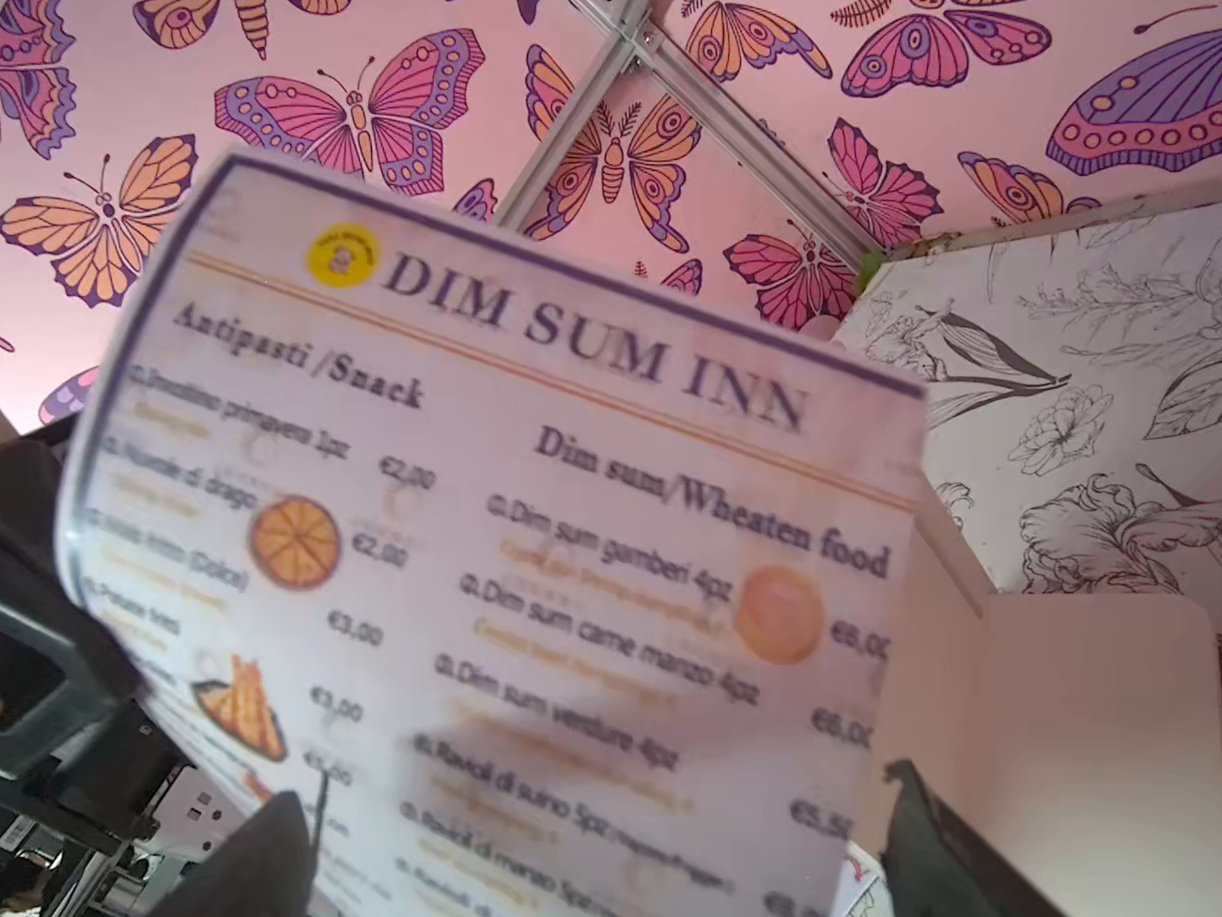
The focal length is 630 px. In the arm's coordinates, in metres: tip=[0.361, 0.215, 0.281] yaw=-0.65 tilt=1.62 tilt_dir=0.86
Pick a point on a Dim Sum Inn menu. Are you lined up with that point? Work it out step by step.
Dim Sum Inn menu: at (507, 598)
Spot straight below the gripper: (597, 828)
Offset right in the image ≈ 0.017 m (as if seen from straight overhead; perspective puts the point's pixel left of the landing spot)
Offset up in the image ≈ 0.009 m
Image right, in the arm's axes = (cos(yaw), sin(yaw)) = (cos(-0.65), sin(-0.65)) = (0.796, -0.605)
Image up, in the arm's axes = (-sin(yaw), cos(yaw)) = (0.605, 0.796)
Move = offset right × image right + offset up × image up = 0.017 × (0.796, -0.605) + 0.009 × (0.605, 0.796) = (0.019, -0.003) m
New position = tip + move = (0.361, 0.215) + (0.019, -0.003) = (0.380, 0.212) m
Distance to move = √(0.019² + (-0.003)²) = 0.019 m
Lined up (within 0.02 m)? 0.019 < 0.02, so yes
